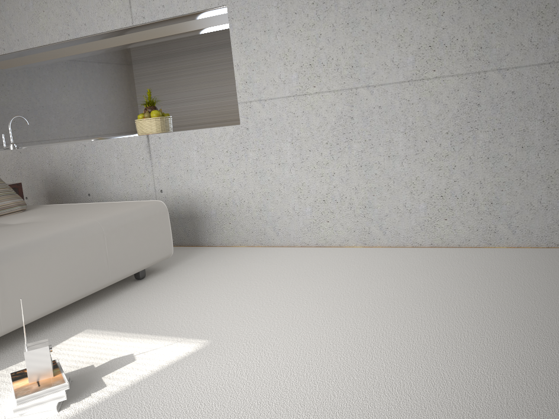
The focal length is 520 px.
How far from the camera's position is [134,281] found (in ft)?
12.2

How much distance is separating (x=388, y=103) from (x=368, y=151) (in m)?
0.38

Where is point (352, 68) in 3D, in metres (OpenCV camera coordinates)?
(0.53, -1.03, 3.74)

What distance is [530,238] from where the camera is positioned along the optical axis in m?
3.49

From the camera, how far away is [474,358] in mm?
2109

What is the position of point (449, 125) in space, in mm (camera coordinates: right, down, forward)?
(1164, -577, 3548)

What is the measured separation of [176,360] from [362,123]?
2191 millimetres

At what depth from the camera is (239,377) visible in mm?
2176

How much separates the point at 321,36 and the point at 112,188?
2421 millimetres

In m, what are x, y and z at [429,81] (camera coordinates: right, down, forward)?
(1.03, -0.88, 3.54)

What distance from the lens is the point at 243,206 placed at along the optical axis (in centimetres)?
434

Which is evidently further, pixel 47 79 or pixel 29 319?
pixel 47 79

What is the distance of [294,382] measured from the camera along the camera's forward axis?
2.09 m

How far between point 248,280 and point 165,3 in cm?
245

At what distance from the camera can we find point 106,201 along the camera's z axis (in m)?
4.95

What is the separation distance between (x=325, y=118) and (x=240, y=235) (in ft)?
4.07

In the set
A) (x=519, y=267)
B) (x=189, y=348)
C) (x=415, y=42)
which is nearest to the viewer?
(x=189, y=348)

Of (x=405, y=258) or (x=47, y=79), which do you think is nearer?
(x=405, y=258)

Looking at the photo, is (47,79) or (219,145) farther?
(47,79)

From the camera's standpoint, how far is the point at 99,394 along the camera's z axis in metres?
2.16

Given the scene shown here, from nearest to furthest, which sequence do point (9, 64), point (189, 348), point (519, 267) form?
point (189, 348), point (519, 267), point (9, 64)

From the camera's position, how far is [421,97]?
3586mm

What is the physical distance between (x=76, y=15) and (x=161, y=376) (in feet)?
12.2
